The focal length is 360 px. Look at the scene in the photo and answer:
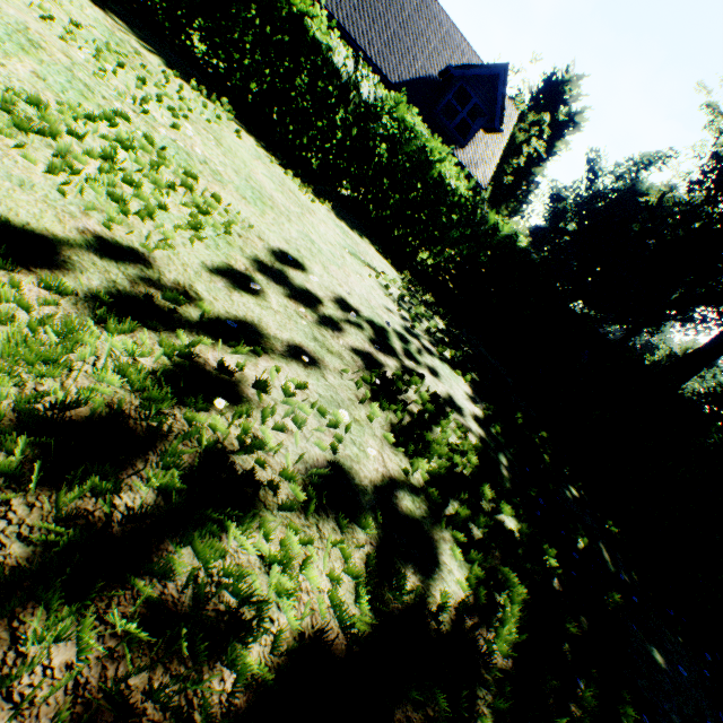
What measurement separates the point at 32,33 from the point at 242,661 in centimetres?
508

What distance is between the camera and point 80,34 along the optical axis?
4336 mm

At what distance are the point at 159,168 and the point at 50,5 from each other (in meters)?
3.45

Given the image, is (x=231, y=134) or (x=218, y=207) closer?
(x=218, y=207)

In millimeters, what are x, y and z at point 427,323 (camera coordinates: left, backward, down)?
(-1121, -6133, -642)

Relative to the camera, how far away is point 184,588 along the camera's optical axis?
3.82 feet

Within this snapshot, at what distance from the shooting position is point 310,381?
2.48m

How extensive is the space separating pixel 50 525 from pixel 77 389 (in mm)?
548

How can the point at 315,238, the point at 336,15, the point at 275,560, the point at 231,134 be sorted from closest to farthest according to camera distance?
the point at 275,560
the point at 315,238
the point at 231,134
the point at 336,15

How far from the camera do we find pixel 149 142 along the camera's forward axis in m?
3.34

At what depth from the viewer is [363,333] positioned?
3.72m

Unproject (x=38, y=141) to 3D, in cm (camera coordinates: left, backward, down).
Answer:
(212, -238, -144)

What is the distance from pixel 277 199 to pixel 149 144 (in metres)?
1.74

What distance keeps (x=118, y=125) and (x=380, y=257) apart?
480 centimetres

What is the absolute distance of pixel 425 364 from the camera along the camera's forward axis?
14.7 ft

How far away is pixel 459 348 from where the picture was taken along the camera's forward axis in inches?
259

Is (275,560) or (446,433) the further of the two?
(446,433)

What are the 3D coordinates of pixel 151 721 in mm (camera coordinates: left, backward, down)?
(547, -944, 940)

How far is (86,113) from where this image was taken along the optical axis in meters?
2.84

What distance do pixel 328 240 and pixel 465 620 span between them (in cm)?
472

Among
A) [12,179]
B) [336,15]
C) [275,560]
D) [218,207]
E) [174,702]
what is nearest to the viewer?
[174,702]

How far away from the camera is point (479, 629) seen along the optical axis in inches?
76.3

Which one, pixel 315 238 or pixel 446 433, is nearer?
pixel 446 433
